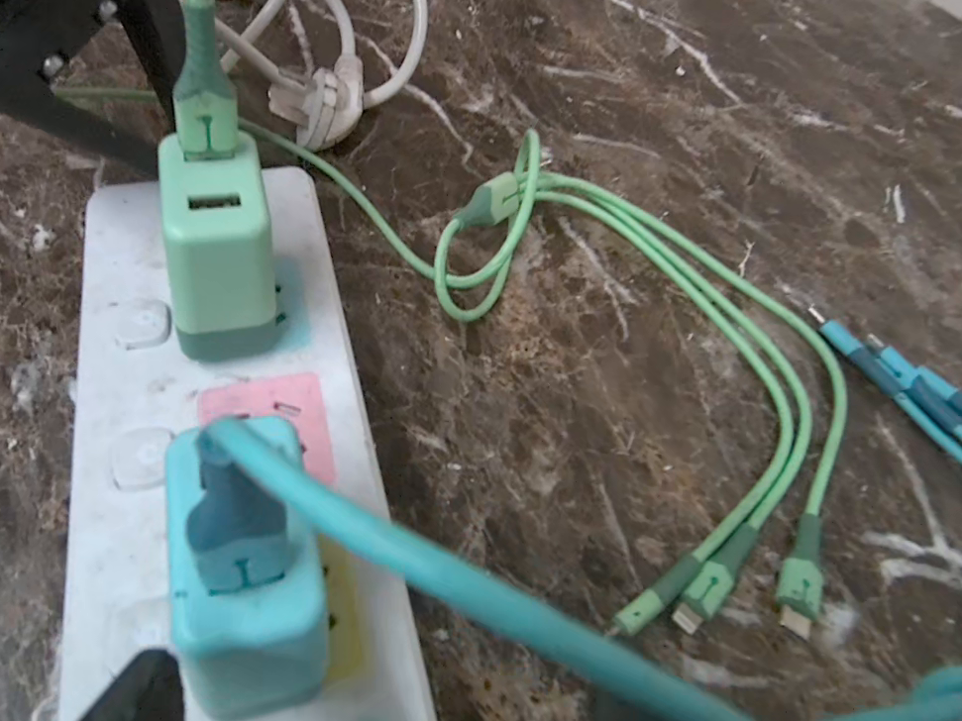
[request] Measure the sideways offset of the power strip at pixel column 148, row 391 from the jaws.
[reply] I'd say 6.7cm to the left.
[request] For this image, determine the depth of the power strip at pixel column 148, row 391.
[reply] It's about 18.4cm away.
